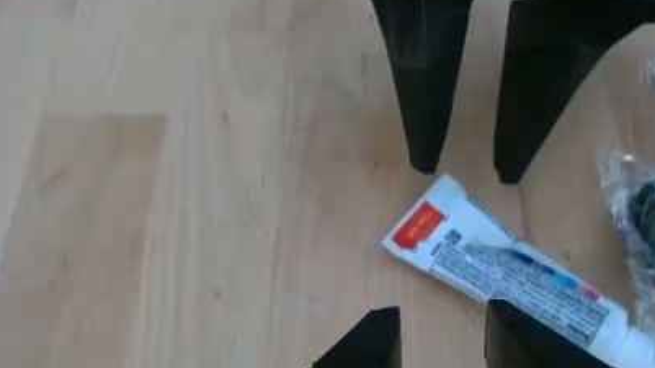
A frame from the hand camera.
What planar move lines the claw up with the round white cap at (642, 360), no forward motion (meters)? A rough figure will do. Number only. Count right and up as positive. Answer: 0.07, -0.04
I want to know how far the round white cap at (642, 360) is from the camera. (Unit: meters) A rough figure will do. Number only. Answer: 0.17
